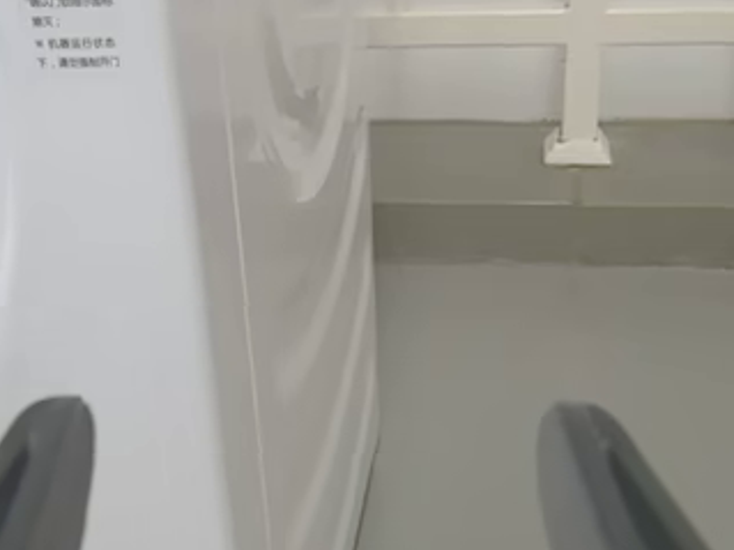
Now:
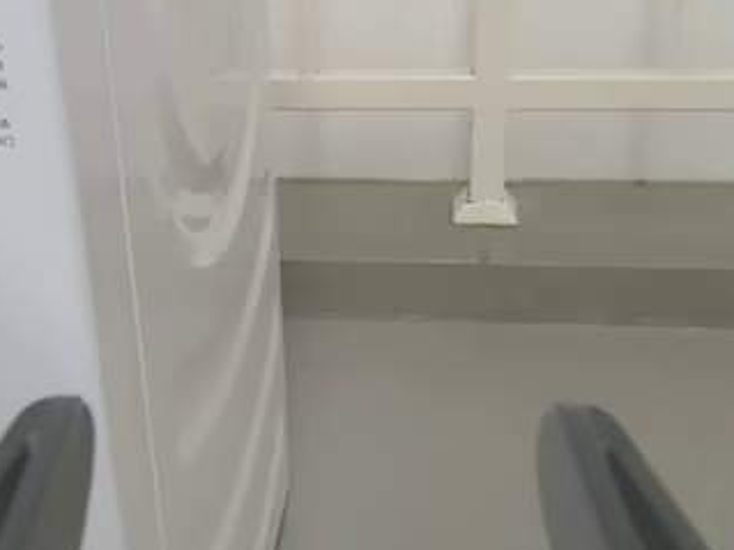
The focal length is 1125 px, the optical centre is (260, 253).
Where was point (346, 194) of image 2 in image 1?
[435, 135]
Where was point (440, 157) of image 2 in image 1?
[532, 96]
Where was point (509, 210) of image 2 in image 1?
[603, 150]
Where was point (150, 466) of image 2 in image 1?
[254, 403]
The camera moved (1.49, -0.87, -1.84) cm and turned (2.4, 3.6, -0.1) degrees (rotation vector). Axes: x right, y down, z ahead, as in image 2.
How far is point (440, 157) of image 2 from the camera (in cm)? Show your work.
Same point in image 1: (532, 96)
Lens distortion: small
Corrected for the turn = (532, 96) rotated by (-2.4, -3.6, 0.1) degrees = (457, 146)
Disparity in x = 457 - 440 = 17 px
Pixels from centre = 457 - 260 = 197 px
Depth = (focal length * move right - pixels from centre * move ahead) / disparity = (1125 * 1.49 - 197 * (-1.84)) / 17 = (1676.25 - (-362.48)) / 17 = 2038.73 / 17 = 119.9 cm
